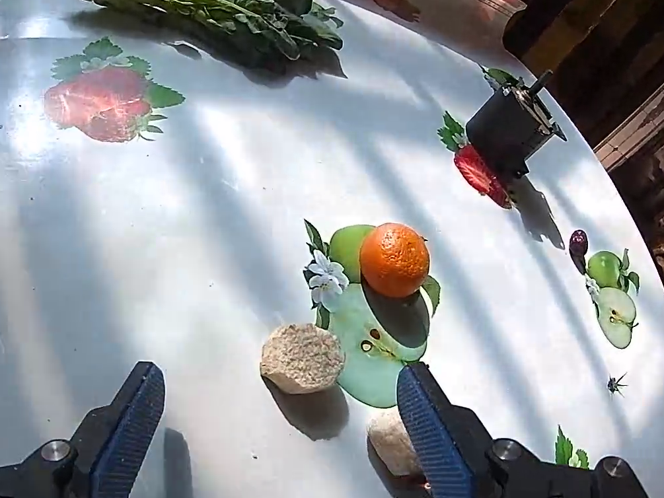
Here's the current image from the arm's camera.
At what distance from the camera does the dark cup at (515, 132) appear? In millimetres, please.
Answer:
Its depth is about 261 millimetres.
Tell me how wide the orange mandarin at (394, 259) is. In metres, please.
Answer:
Probably around 0.033 metres.
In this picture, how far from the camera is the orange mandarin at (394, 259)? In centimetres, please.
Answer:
Around 16.9 centimetres.
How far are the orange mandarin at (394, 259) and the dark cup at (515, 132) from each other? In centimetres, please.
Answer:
Roughly 18.5 centimetres.
